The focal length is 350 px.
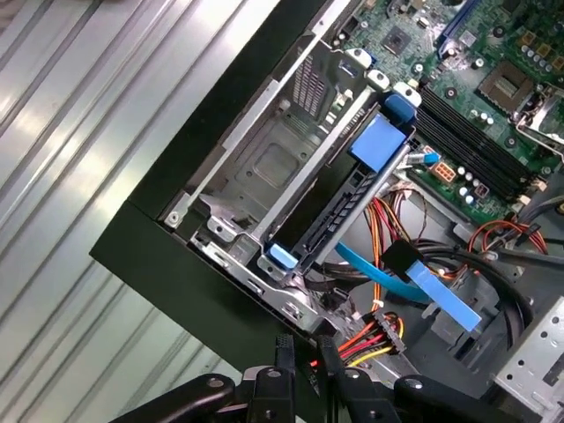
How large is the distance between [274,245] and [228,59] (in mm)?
242

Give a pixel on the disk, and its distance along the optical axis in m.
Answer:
[339, 212], 0.203 m

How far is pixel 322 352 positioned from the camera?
138 millimetres

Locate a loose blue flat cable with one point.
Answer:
(432, 285)

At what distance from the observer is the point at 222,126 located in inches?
6.96

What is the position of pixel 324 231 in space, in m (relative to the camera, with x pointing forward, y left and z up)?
(0.201, -0.024, -0.009)

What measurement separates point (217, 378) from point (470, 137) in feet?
1.05

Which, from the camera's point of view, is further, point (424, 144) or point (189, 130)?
point (424, 144)

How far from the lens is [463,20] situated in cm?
32.8

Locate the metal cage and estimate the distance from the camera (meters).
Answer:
(265, 168), 0.347 meters

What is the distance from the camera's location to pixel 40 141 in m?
0.35

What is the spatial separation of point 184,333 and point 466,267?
0.898ft

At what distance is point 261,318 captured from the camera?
0.18 meters

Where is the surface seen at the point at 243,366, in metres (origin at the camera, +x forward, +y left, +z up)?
(0.180, 0.020, -0.078)

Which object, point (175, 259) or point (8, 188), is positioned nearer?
point (175, 259)

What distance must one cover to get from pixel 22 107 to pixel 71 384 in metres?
0.29

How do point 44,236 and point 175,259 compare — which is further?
point 44,236

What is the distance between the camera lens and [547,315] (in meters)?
0.19

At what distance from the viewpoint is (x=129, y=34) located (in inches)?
13.70

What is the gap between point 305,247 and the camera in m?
0.20
